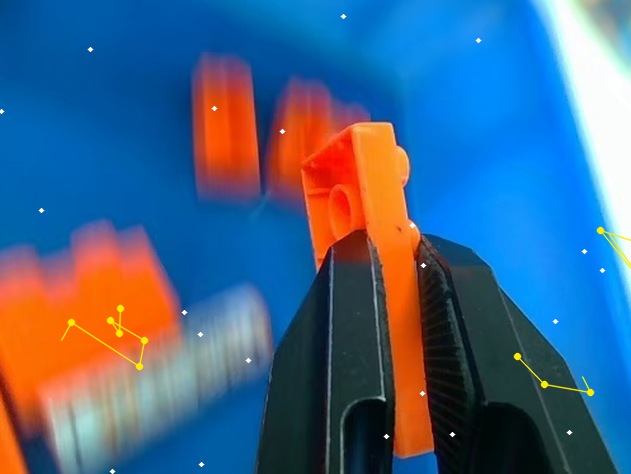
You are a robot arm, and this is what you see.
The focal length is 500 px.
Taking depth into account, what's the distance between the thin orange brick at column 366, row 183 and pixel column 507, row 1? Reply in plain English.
About 13.6 centimeters, straight-line.
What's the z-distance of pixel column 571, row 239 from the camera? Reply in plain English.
Estimated at 15.7 centimeters.
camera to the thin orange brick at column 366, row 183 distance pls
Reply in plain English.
Somewhere near 9.8 centimeters.
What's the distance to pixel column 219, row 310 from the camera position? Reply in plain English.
The depth is 14.7 centimeters.
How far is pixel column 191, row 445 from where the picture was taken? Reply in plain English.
It's 12.9 centimeters away.
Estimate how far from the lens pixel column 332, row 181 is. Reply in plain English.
Looks like 11.7 centimeters.
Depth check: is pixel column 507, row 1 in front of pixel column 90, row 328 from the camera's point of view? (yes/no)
No.
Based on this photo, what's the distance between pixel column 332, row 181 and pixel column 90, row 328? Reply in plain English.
About 6.7 centimeters.
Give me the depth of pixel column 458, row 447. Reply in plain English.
Its depth is about 6.5 centimeters.
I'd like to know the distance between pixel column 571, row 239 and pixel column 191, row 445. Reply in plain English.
They're about 12.7 centimeters apart.
